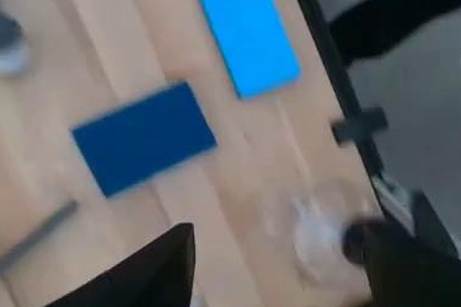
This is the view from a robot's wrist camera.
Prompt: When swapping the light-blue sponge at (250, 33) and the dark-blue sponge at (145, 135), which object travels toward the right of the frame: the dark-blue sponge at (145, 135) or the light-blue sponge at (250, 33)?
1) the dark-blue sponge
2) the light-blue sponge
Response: 1

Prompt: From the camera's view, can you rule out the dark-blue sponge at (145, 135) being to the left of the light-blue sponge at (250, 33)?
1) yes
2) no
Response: 2

